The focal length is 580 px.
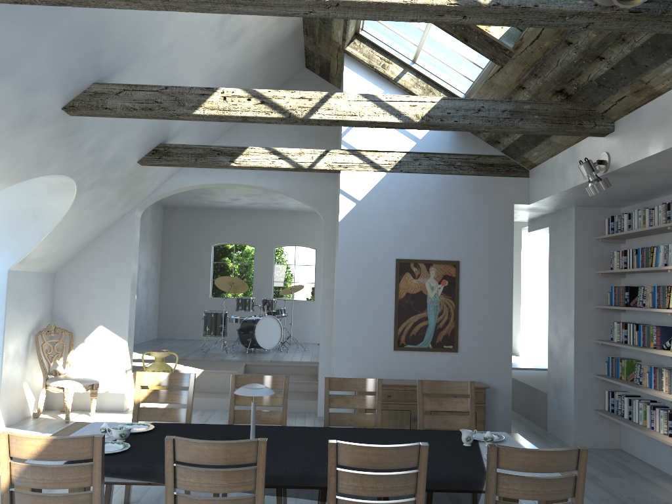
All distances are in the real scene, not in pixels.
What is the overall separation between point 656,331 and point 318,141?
15.5 feet

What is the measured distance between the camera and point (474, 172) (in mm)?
6811

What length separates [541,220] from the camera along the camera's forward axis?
309 inches

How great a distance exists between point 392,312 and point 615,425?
286cm

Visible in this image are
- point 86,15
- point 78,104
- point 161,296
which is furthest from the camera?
point 161,296

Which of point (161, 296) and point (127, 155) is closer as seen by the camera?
point (127, 155)

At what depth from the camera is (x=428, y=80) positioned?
22.1 ft

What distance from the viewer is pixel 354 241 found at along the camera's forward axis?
670 centimetres

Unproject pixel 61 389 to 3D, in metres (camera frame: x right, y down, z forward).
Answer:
(-3.35, 1.67, 7.09)

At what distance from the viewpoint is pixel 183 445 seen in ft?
8.68

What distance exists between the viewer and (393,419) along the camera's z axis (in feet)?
20.5

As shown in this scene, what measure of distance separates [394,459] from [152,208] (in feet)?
34.7

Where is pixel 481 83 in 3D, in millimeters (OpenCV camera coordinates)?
(1492, -1728, 5974)

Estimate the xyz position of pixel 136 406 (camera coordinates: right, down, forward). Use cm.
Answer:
(-156, 121, 454)

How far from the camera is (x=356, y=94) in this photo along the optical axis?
15.8ft

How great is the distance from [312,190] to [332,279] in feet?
4.10

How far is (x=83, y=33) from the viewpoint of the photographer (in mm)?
4145

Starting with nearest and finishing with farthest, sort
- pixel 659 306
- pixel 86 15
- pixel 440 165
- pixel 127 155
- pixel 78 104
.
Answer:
pixel 86 15, pixel 78 104, pixel 659 306, pixel 127 155, pixel 440 165

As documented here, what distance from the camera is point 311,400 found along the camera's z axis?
8.10 metres

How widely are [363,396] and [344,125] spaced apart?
2.25 m

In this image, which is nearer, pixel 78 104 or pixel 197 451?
pixel 197 451

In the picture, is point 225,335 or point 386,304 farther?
point 225,335

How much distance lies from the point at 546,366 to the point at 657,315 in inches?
167
